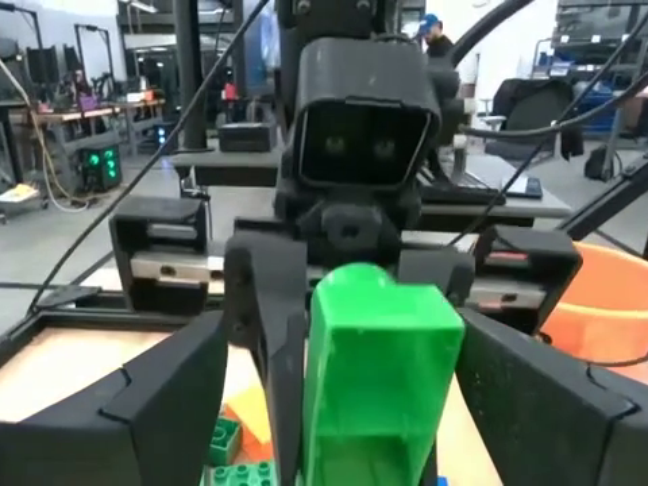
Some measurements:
(1) How far is the spot at pixel (587, 31) away from the spot at pixel (361, 105)?
[A] 1049 cm [B] 560 cm
Solution: B
(2) Please report the distance between the lens and the spot at pixel (42, 384).
[A] 9 cm [B] 20 cm [C] 4 cm [D] 42 cm
Solution: D
(3) farther from camera: the spot at pixel (284, 382) than the spot at pixel (330, 293)?
[A] No [B] Yes
Solution: B
(4) What's the depth of the spot at pixel (361, 105) in this frame?
[A] 23 cm [B] 37 cm [C] 57 cm [D] 15 cm
Solution: D
(5) The spot at pixel (587, 31) is how far from the camera?
[A] 460 cm [B] 1433 cm [C] 812 cm
Solution: A
(6) If I'm looking through this camera, how far away is the spot at pixel (516, 450)?
[A] 8 cm [B] 5 cm [C] 3 cm
Solution: A
(7) Work out how far the spot at pixel (466, 450) is from the spot at pixel (42, 384).
[A] 8 cm [B] 24 cm [C] 41 cm [D] 14 cm
Solution: C
